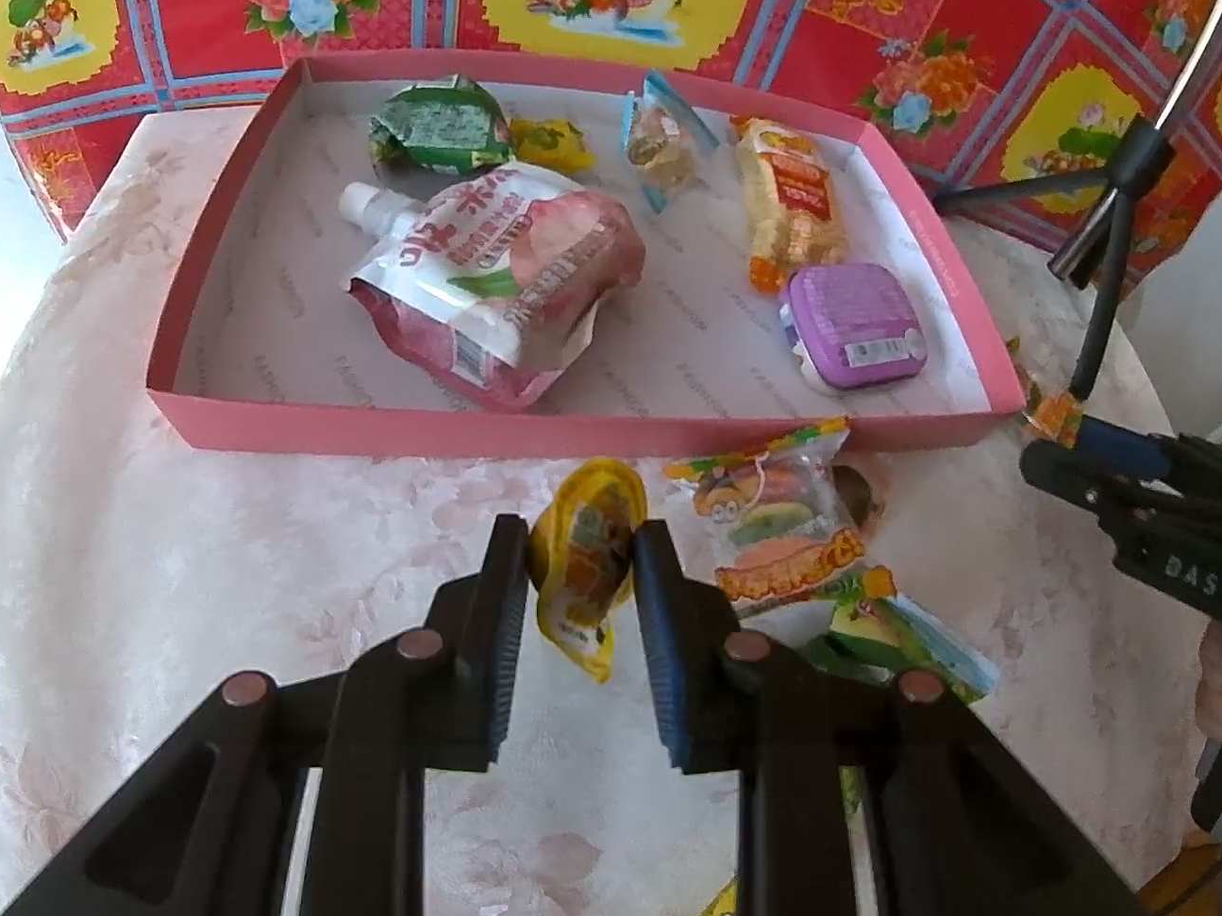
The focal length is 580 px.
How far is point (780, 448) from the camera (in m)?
0.144
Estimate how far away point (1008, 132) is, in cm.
23.8
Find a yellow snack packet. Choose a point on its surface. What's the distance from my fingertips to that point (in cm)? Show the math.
Where the fingertips would meet: pixel (573, 534), depth ≈ 13.1 cm
Yellow snack packet: pixel (585, 565), depth ≈ 10.8 cm
Forward = object depth - fingertip depth = 10.8 - 13.1 = -2.3 cm
Right of the fingertips ≈ 0.2 cm
Down from the fingertips ≈ 0.0 cm
Distance = √(forward² + right² + down²) = √((-2.3)² + 0.2² + 0.0²) = 2.3 cm
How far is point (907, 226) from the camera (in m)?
0.231
